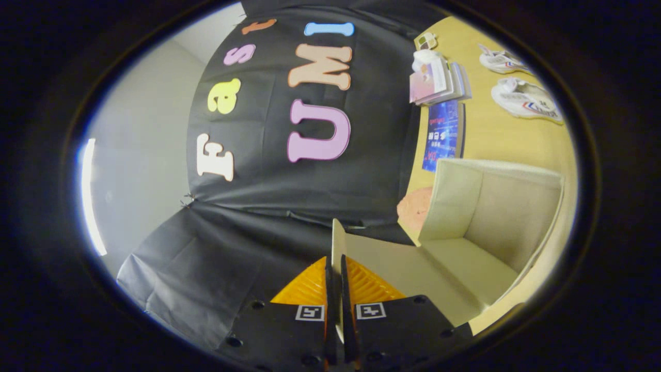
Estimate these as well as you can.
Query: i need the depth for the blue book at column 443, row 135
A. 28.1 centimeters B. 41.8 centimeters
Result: B
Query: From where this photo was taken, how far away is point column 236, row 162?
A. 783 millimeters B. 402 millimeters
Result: A
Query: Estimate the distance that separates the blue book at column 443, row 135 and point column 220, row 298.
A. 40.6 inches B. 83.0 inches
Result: A
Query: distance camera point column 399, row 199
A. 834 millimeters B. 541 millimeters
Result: A
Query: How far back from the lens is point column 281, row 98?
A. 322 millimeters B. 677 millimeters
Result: B
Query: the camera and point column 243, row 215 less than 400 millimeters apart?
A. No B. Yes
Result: A
